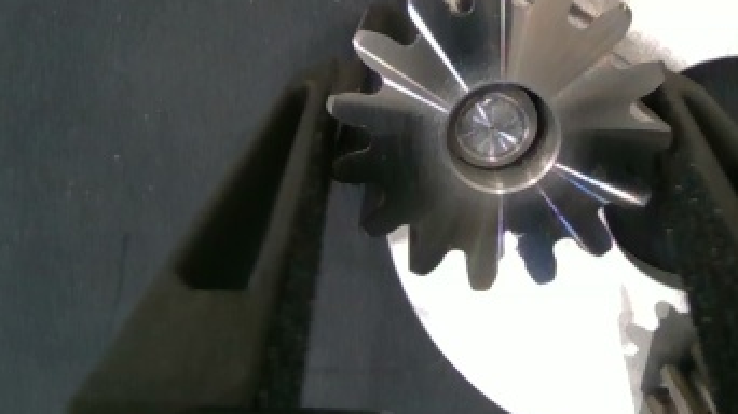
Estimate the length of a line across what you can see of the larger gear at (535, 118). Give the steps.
Actual size ~ 4.2 cm
Endpoints: (369, 137), (643, 107)
Size in the image = sqrt((643 - 369)**2 + (137 - 107)**2) = 276 px
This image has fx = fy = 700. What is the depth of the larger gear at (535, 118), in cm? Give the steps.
Depth = focal length * actual size / size in the image = 700 * 4.2 / 276 = 10.7 cm
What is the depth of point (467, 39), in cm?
10.2
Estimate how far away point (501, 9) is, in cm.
10.2
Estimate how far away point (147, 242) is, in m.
0.15
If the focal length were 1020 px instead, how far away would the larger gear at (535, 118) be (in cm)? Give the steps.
Depth = focal length * actual size / size in the image = 1020 * 4.2 / 276 = 15.5 cm
